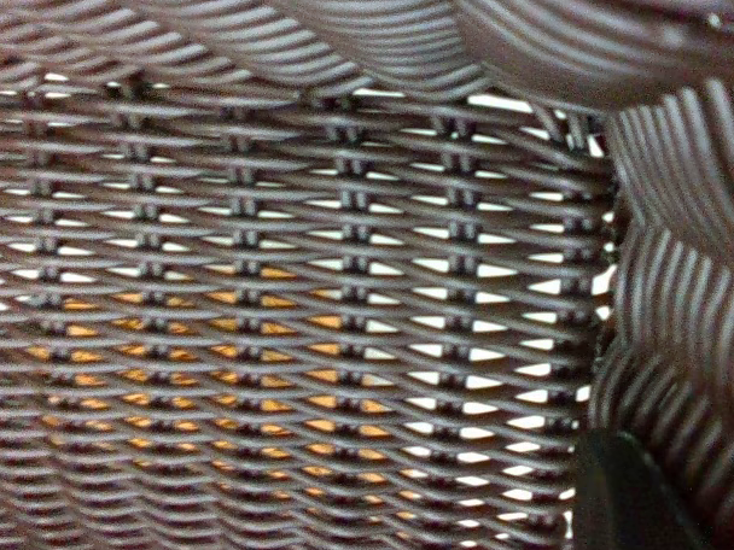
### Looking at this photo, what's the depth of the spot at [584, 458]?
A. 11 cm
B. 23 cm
A

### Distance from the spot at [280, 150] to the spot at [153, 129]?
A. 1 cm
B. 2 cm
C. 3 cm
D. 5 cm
C

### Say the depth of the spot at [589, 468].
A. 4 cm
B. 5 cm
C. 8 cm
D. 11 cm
D

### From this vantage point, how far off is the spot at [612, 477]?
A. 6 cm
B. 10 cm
B

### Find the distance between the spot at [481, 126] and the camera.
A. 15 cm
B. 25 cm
A

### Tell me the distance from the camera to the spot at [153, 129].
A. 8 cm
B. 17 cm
B

